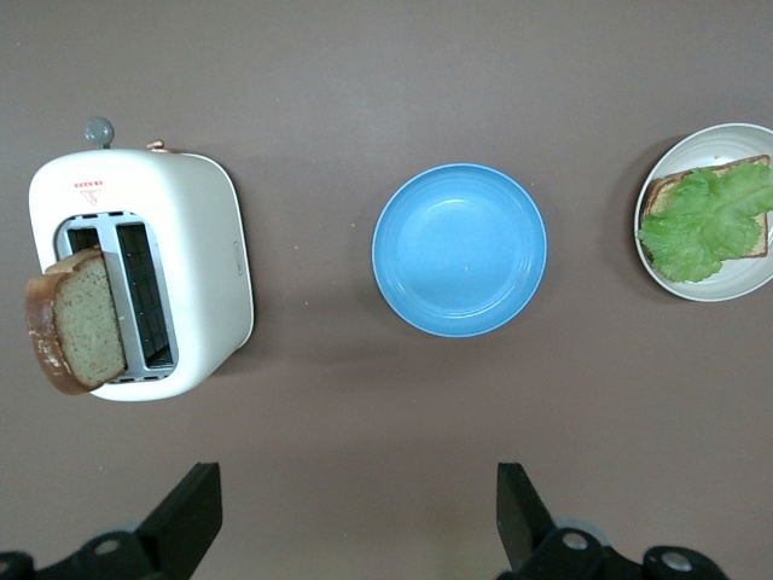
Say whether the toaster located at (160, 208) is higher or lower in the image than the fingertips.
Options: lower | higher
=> higher
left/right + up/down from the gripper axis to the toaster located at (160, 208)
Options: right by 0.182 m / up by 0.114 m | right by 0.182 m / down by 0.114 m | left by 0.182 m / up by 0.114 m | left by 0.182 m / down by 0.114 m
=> left by 0.182 m / up by 0.114 m
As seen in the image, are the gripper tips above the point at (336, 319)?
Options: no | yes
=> no
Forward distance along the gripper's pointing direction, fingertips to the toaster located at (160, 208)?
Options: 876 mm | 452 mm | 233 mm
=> 233 mm
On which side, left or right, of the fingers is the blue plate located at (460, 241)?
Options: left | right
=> right
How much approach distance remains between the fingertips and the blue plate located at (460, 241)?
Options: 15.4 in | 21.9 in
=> 15.4 in
